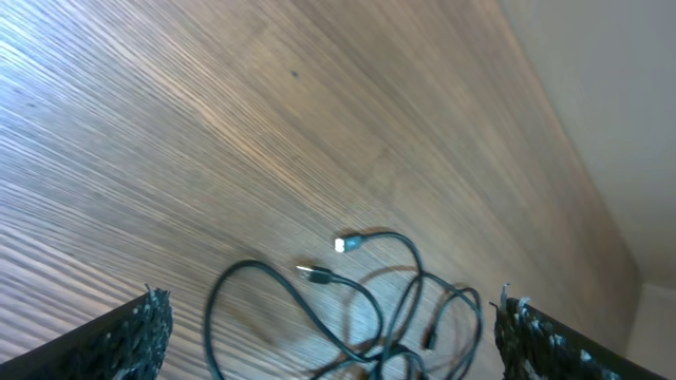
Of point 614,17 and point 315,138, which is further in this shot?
point 614,17

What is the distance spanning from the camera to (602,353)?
0.209 ft

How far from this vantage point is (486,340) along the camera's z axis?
494 mm

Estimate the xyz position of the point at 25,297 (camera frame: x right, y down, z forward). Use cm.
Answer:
(-19.1, 6.5, 20.8)

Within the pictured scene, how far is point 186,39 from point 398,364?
389 millimetres

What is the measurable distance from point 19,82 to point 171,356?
20.6 cm

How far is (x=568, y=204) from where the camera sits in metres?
0.620

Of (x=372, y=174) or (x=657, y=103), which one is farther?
(x=657, y=103)

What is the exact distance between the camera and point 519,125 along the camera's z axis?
0.510 m

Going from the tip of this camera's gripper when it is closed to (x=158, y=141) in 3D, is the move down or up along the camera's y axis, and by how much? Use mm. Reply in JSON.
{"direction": "up", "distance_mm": 69}

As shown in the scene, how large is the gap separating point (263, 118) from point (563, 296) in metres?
0.645

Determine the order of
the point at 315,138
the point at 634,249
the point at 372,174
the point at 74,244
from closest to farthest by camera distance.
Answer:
the point at 74,244
the point at 315,138
the point at 372,174
the point at 634,249

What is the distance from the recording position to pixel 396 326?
0.389 meters

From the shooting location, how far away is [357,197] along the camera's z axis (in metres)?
0.347

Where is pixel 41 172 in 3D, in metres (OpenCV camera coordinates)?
(-0.182, -0.011, 0.208)

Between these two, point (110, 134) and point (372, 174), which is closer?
point (110, 134)

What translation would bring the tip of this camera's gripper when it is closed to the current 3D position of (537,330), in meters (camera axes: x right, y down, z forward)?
(0.047, -0.002, -0.017)

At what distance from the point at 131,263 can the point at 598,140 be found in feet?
2.298

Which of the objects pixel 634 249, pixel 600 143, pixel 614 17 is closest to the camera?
pixel 614 17

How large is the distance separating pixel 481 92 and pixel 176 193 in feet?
1.282

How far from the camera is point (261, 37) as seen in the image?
28.1 centimetres

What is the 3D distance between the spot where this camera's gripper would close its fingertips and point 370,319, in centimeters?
29.1

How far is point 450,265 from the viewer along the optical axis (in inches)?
17.20

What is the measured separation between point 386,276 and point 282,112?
0.205 metres

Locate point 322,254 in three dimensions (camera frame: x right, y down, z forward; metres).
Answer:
(-0.015, 0.061, 0.327)

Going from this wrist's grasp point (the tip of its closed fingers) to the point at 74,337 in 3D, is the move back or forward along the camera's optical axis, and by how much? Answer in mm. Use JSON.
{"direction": "back", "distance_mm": 30}

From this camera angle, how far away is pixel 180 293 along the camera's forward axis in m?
0.257
